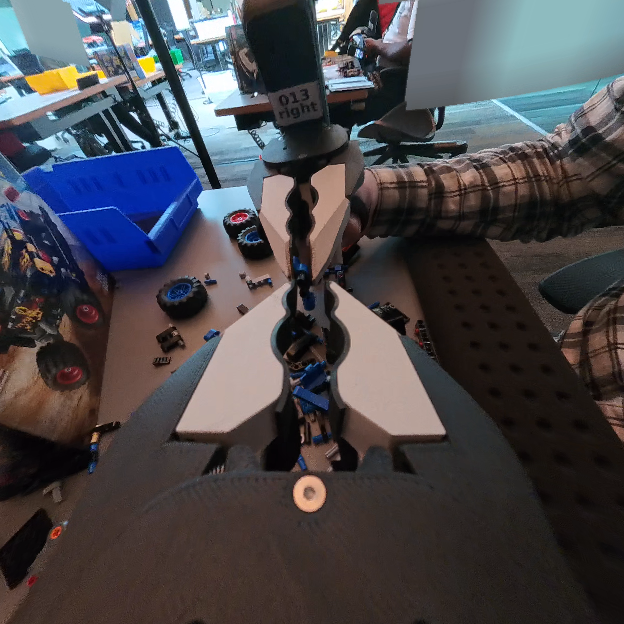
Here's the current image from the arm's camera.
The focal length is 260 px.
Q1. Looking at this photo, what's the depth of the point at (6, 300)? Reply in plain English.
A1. Measured from the camera, the point at (6, 300) is 206 millimeters away.

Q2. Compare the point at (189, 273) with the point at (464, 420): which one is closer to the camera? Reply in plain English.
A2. When the point at (189, 273) and the point at (464, 420) are compared by distance to the camera, the closer is the point at (464, 420).

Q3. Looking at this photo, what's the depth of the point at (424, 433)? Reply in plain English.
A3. The camera sees the point at (424, 433) at a depth of 63 millimeters.

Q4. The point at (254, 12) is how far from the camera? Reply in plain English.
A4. Looking through the camera, the point at (254, 12) is about 156 millimeters away.

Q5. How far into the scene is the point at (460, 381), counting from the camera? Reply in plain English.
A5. The point at (460, 381) lies at roughly 212 millimeters from the camera.

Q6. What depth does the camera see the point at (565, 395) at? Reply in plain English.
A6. The point at (565, 395) sits 193 millimeters from the camera.

